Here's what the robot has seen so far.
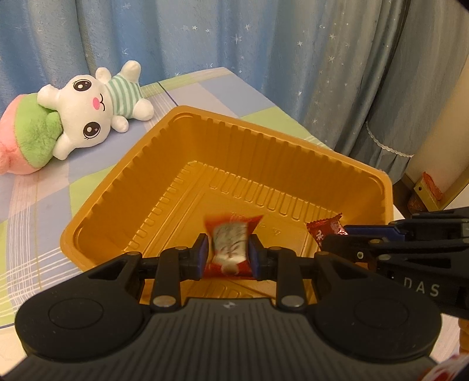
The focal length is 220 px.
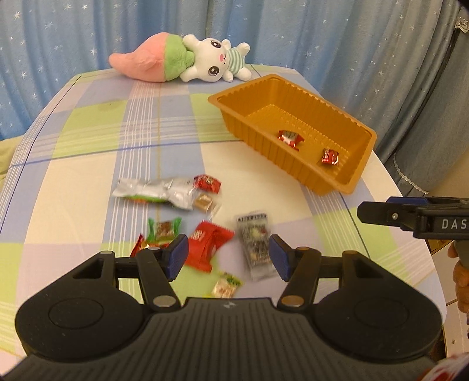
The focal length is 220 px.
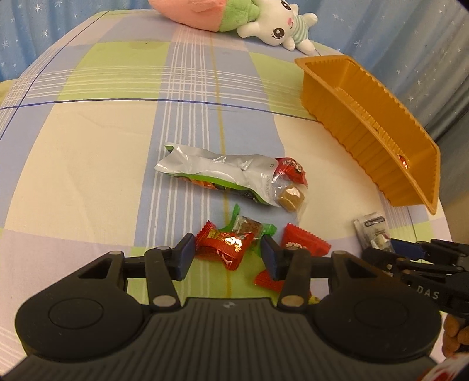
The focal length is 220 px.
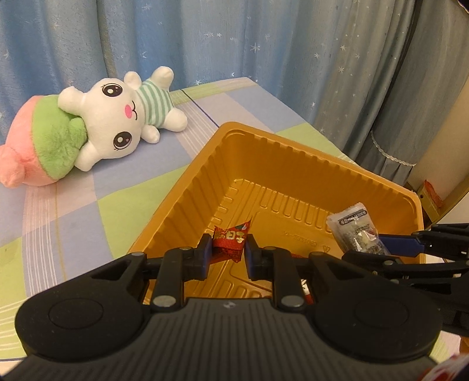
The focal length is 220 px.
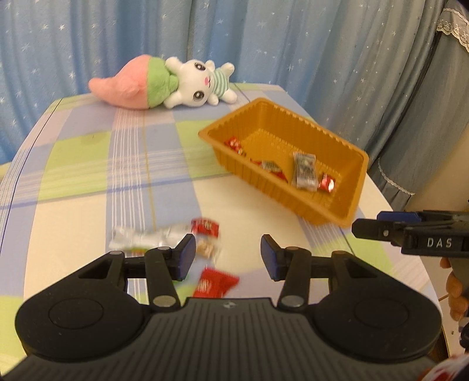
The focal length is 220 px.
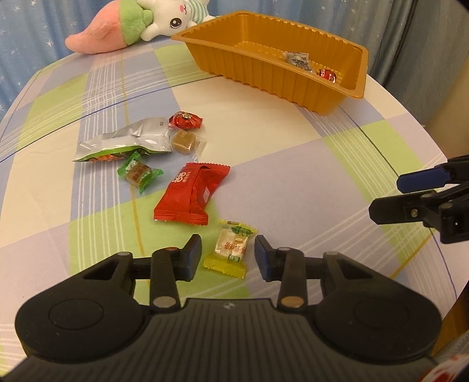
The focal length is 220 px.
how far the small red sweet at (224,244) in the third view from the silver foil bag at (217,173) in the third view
about 6.1 cm
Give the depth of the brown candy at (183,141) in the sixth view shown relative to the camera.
about 21.8 cm
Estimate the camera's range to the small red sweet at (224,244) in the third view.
about 15.6 cm
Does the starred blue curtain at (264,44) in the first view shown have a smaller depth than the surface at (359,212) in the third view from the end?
no
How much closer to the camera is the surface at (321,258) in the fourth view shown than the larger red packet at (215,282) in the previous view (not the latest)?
14.6 cm
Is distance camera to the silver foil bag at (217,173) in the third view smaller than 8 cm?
no
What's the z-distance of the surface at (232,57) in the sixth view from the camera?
about 25.2 cm
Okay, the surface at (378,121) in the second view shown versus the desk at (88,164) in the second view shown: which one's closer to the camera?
the desk at (88,164) in the second view shown
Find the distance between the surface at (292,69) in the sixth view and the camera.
about 21.0 cm
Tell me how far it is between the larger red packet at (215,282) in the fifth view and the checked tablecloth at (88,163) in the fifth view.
about 32.2 cm
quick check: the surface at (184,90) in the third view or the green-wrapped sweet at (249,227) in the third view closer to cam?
the green-wrapped sweet at (249,227) in the third view
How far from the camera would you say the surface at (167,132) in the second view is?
about 38.7 cm
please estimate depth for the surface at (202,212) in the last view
about 16.9 cm
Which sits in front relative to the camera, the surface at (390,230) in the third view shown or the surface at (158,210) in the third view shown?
the surface at (158,210) in the third view shown
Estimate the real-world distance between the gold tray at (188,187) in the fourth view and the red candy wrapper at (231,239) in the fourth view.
about 7.6 cm
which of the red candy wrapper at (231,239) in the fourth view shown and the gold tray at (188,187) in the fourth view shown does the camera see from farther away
the gold tray
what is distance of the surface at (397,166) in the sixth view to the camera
about 22.2 cm
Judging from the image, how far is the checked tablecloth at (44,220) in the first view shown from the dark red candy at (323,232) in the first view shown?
about 34.7 cm
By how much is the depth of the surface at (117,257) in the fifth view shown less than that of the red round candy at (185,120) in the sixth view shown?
14.7 cm
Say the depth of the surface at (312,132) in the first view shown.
about 117.2 cm
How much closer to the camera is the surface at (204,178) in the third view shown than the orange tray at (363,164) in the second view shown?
12.0 cm
